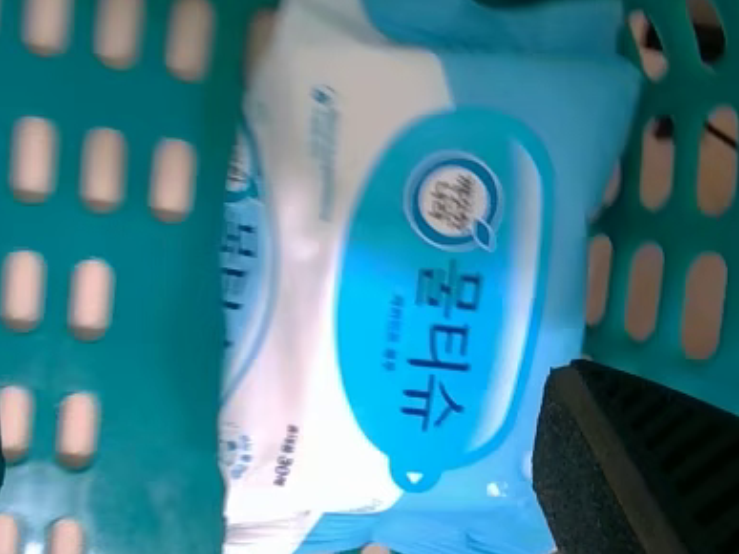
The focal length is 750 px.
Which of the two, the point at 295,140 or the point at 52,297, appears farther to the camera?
the point at 52,297

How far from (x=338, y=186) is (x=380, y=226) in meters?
0.012

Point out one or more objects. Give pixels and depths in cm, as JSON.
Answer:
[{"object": "wet wipes pack", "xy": [443, 279], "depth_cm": 16.4}]

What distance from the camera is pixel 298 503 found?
0.566 ft

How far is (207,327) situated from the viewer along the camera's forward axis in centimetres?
20.2

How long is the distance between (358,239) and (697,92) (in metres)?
0.083

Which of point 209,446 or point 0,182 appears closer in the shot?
point 0,182

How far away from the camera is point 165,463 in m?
0.205

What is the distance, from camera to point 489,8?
19.0cm

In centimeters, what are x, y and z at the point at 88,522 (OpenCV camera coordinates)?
(-8.0, 7.0, 20.4)

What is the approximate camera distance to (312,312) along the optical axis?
163 millimetres

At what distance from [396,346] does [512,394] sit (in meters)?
0.029

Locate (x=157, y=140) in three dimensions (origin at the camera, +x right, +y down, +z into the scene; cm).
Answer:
(-5.5, -3.5, 19.3)

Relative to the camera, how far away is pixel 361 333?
0.163 meters

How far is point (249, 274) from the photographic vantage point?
170mm

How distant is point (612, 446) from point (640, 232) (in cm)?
10.7

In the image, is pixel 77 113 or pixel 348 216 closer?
pixel 348 216

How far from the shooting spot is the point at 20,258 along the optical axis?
190mm
